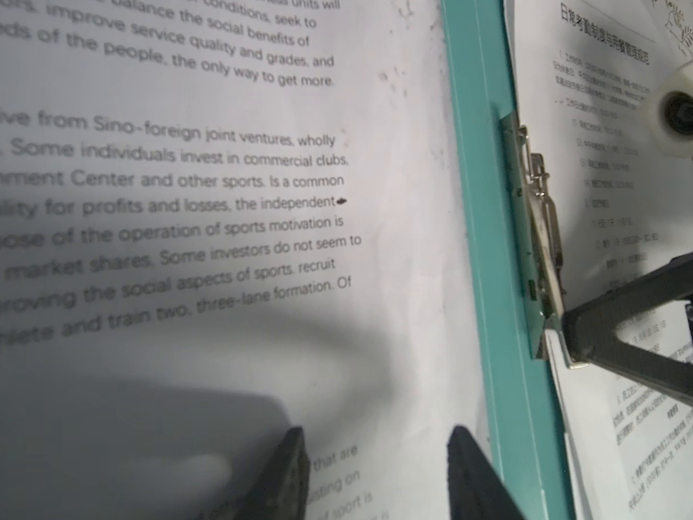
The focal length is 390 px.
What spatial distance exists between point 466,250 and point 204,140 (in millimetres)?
92

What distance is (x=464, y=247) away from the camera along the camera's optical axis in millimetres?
138

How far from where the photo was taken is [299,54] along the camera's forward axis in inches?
4.44

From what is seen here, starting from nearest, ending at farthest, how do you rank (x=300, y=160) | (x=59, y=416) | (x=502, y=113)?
1. (x=59, y=416)
2. (x=300, y=160)
3. (x=502, y=113)

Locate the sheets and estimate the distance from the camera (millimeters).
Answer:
(599, 63), 200 millimeters

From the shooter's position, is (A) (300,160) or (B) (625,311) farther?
(B) (625,311)

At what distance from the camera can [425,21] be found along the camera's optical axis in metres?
0.14

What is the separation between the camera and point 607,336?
0.14 m

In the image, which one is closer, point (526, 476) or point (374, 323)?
point (374, 323)

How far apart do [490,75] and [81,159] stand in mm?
145

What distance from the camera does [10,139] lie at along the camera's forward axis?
0.08 meters

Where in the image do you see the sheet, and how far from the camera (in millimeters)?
(123, 123), 90 millimeters

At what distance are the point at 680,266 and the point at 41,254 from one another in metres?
0.20

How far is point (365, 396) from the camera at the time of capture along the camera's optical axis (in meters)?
0.12

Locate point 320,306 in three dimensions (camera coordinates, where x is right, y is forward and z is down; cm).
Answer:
(-0.7, 11.1, 1.2)

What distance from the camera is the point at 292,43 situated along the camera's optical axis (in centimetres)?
11.2

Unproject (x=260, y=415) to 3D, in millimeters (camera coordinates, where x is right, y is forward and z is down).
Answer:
(-21, 102, 36)

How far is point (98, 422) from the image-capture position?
8.5cm

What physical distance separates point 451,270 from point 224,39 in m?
0.10
